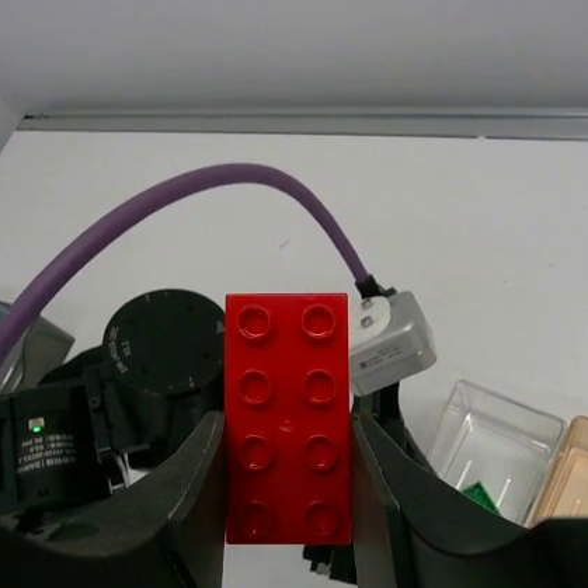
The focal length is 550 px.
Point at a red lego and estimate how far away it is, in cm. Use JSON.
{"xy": [285, 340], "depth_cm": 13.7}
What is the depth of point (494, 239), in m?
0.515
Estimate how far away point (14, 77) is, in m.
0.860
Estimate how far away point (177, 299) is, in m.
0.251
